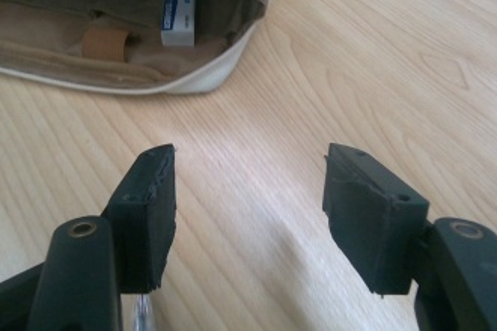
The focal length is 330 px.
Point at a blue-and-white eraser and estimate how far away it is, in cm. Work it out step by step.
Location: (176, 24)
Edges: (165, 13), (193, 14)
Span in pixels = √((193 − 165)² + (14 − 13)²) = 28 px
Real span ≈ 1.6 cm
Distance from the camera = focal length × real span / span in pixels = 330 × 1.6 / 28 = 18.9 cm
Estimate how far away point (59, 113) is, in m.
0.176
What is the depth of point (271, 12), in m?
0.205
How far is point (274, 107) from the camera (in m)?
0.173
